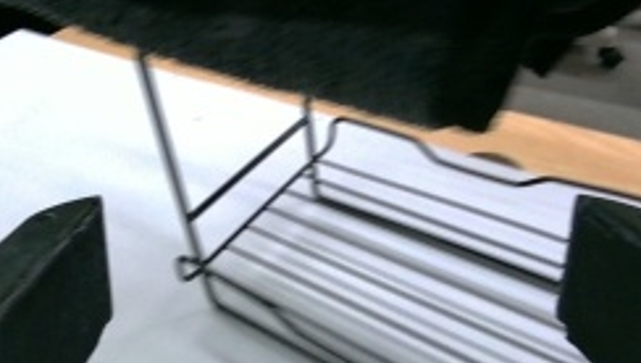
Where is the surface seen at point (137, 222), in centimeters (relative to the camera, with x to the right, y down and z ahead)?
(-12.2, 2.7, 37.3)

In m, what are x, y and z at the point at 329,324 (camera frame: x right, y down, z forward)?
(0.004, 0.075, 0.301)

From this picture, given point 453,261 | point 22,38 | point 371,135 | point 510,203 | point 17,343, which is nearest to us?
point 17,343

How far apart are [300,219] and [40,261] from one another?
29.4cm

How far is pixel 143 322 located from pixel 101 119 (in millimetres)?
236

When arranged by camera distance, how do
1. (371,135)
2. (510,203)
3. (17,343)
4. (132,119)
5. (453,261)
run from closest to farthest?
(17,343), (453,261), (510,203), (371,135), (132,119)

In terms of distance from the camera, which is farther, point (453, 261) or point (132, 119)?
point (132, 119)

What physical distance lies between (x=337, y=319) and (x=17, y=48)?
1.697ft

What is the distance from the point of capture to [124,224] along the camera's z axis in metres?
0.372

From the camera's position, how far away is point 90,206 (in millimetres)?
89

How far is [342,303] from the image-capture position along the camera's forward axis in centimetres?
31.1

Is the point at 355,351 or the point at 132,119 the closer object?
the point at 355,351

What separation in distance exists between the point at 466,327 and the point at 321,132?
0.198 meters

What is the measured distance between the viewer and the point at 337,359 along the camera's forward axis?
0.933ft

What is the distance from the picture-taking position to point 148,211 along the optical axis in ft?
1.253

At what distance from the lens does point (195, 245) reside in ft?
0.935

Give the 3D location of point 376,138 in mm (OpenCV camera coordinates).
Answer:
(41, -32, 429)

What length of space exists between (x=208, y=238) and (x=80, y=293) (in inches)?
10.96

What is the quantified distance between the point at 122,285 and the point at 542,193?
0.265 meters

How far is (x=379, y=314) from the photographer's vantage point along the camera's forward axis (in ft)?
0.997

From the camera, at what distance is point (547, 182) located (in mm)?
375

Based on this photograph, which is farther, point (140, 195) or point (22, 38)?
point (22, 38)

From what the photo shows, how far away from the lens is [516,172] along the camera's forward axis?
0.386m
